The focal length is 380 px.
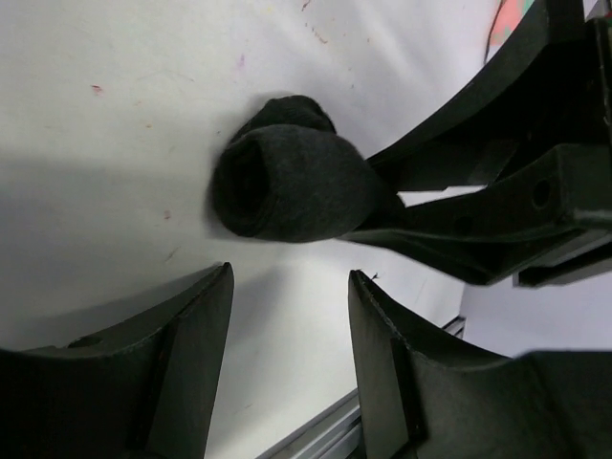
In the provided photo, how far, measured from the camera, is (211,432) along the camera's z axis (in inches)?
6.38

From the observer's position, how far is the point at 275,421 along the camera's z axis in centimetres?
20.3

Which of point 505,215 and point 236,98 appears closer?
point 505,215

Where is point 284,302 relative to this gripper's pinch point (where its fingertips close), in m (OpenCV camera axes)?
(-0.004, 0.018, 0.041)

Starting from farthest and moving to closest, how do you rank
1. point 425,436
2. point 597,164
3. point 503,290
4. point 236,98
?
point 503,290
point 236,98
point 597,164
point 425,436

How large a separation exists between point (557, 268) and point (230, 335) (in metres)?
0.13

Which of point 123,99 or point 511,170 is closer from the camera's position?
point 123,99

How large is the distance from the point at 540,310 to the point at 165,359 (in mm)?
623

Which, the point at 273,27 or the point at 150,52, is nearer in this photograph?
the point at 150,52

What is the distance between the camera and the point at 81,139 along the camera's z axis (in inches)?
3.94

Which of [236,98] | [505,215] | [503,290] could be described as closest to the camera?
[505,215]

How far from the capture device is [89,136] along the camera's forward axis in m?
0.10

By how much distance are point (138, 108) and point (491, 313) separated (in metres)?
0.62

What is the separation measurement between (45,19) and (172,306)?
7.7 centimetres

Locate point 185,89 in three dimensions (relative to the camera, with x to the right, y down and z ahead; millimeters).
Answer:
(-40, -47, 123)

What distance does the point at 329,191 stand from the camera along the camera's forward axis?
0.14m

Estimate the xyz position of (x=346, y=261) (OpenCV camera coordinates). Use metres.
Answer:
(0.027, 0.019, 0.240)

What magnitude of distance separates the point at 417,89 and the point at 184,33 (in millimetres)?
218

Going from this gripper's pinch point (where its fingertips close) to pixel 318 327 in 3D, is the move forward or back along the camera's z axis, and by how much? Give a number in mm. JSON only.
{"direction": "forward", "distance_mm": 75}

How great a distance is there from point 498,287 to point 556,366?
0.63 meters

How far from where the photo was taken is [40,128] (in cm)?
9.2

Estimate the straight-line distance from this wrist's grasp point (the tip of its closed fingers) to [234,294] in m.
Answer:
0.03

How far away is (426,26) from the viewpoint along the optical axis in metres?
0.29

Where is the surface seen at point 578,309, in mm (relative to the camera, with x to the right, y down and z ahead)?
(395, 112, 534)

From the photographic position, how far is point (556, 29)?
102 millimetres

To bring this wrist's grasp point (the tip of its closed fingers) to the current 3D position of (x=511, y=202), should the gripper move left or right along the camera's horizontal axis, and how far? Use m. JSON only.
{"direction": "right", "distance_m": 0.067}

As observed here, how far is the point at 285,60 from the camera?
6.35 inches
